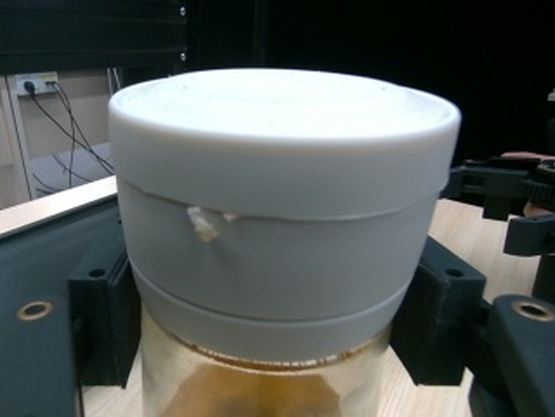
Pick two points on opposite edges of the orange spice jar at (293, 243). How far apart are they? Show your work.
True span ≈ 4.8 cm
Endpoints: (127, 243), (424, 243)
Apparent span = 424 - 127 = 297 px
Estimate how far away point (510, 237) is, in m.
0.226
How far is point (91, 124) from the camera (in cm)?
175.2
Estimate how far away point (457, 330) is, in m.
0.072
